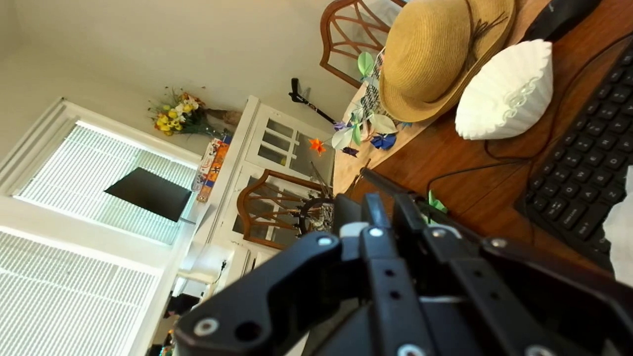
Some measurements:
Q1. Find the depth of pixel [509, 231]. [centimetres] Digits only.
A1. 46

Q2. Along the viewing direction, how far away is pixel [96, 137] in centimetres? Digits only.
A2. 226

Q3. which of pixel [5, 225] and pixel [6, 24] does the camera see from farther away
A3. pixel [6, 24]

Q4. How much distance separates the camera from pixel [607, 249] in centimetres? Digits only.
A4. 33

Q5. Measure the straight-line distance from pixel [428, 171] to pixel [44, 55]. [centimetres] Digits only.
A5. 269

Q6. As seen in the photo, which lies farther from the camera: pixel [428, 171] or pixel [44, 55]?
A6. pixel [44, 55]

